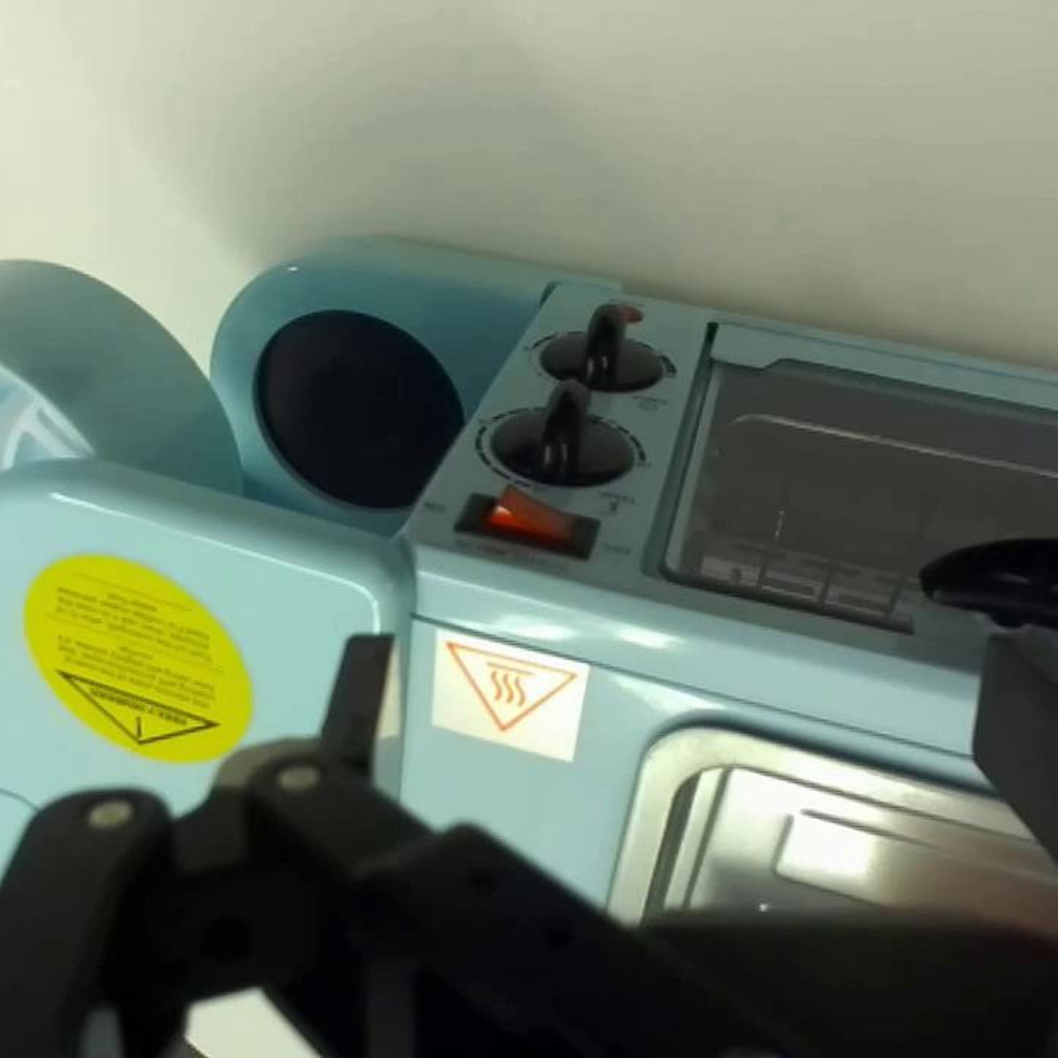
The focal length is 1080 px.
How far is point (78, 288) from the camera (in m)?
0.282
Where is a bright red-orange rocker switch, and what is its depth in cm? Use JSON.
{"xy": [535, 517], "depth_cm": 24.3}
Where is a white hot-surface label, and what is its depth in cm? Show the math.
Location: (507, 695)
Edges: (434, 679), (581, 715)
Apparent span = sqrt((581 - 434)^2 + (715 - 679)^2) = 151 px
Real span ≈ 3.5 cm
Distance = focal length * real span / apparent span = 1080 * 3.5 / 151 = 25.0 cm
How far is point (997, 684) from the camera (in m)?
0.154
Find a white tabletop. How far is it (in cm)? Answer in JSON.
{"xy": [851, 177], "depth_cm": 35.3}
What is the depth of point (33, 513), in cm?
24.9
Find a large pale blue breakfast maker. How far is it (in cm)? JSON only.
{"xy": [528, 588], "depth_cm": 23.1}
